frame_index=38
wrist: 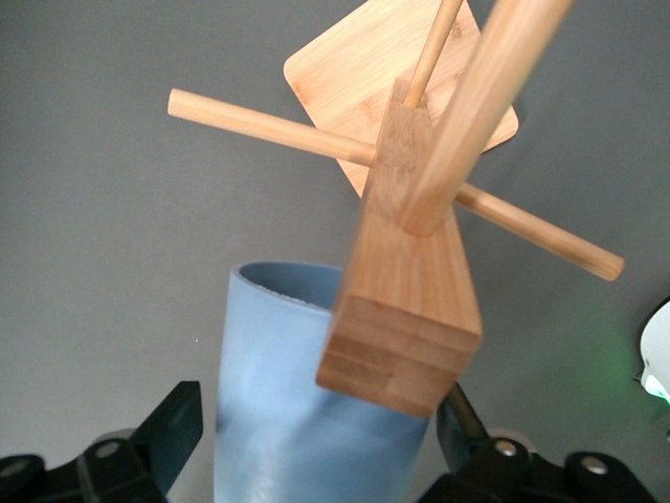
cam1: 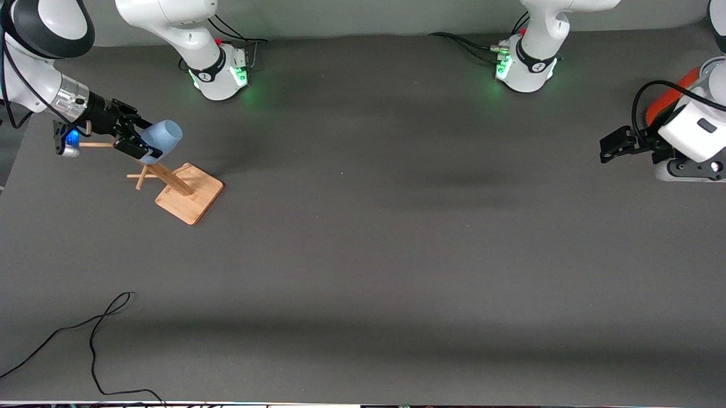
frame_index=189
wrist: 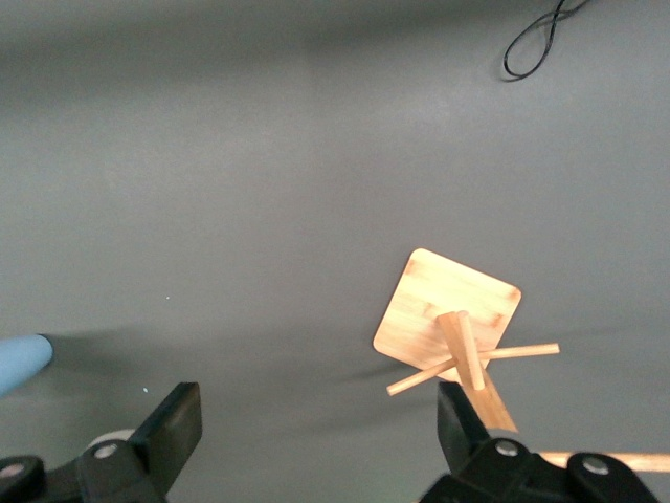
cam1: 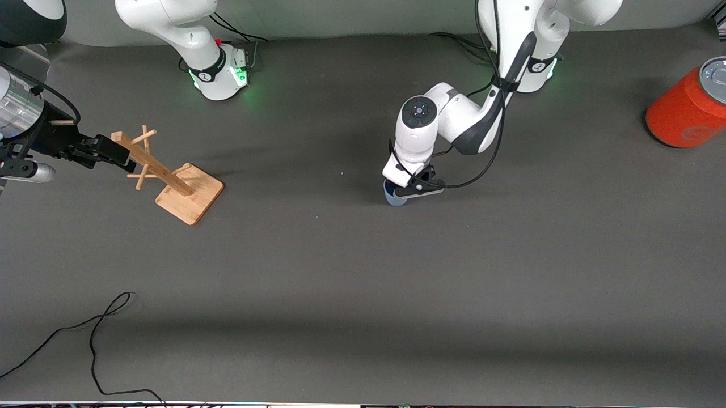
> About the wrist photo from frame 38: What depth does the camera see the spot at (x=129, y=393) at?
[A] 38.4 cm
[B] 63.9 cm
[B] 63.9 cm
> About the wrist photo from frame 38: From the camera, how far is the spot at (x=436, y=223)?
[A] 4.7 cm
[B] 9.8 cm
[B] 9.8 cm
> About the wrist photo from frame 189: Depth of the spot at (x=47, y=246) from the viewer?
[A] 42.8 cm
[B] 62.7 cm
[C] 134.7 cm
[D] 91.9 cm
[B] 62.7 cm
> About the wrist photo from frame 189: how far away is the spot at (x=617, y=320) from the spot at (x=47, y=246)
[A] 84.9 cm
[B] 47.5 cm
[A] 84.9 cm
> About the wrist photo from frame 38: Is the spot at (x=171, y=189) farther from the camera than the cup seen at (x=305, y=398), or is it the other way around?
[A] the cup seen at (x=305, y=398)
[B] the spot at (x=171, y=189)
[B] the spot at (x=171, y=189)
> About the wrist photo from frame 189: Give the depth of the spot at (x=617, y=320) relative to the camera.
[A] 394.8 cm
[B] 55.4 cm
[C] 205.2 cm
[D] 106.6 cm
[B] 55.4 cm
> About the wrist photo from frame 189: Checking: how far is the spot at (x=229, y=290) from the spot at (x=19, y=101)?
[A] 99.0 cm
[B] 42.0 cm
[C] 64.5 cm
[B] 42.0 cm
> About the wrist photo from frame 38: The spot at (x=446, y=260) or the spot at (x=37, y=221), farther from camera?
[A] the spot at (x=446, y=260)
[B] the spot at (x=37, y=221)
[B] the spot at (x=37, y=221)
